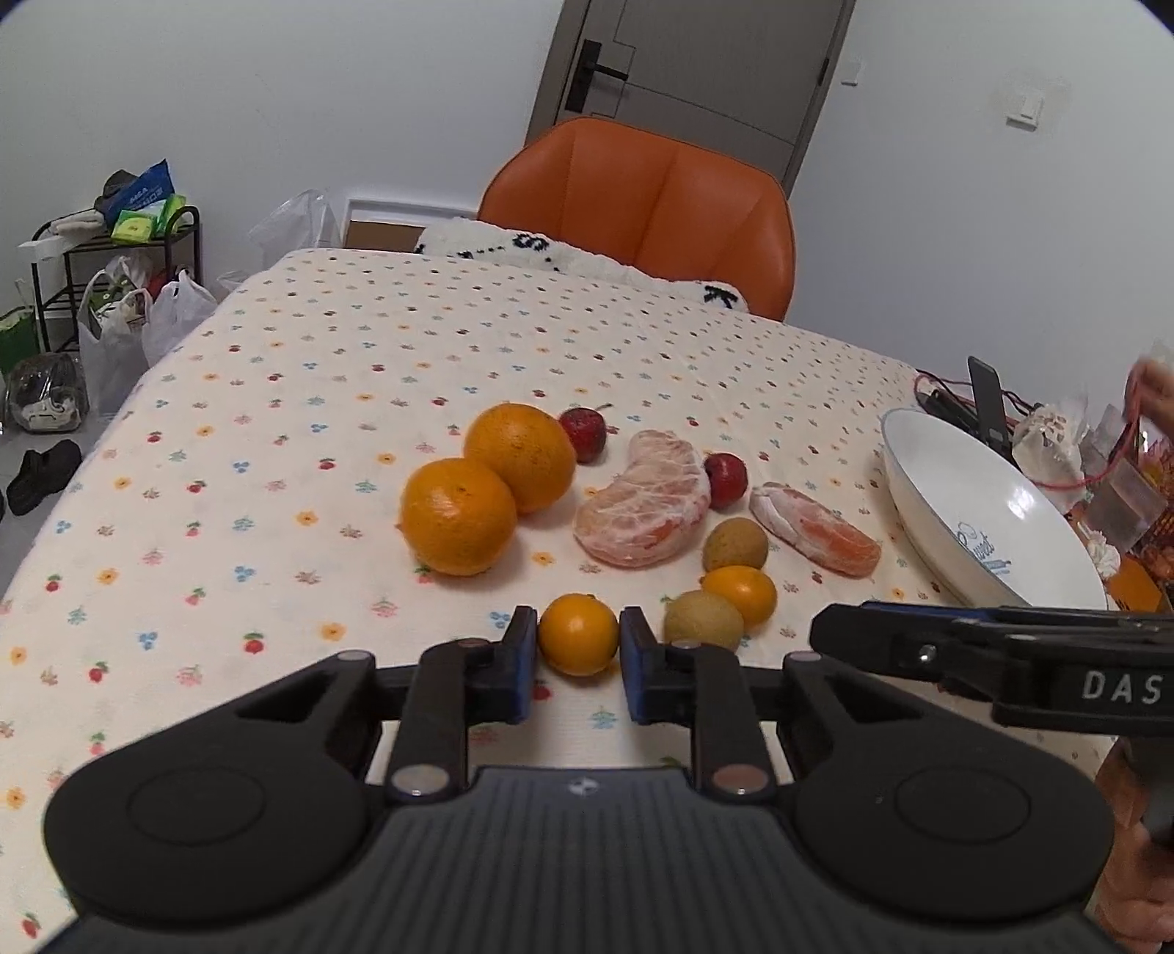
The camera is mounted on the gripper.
Is pulling the small orange fruit at (458, 514) to the right in the photo a way to move it away from the red fruit at (727, 472)?
=> no
From the camera's view, which side of the greenish fruit at (703, 617) faces away from the small orange fruit at (458, 514), right or left, so a sideways reach there won't hit the small orange fruit at (458, 514)?
=> right
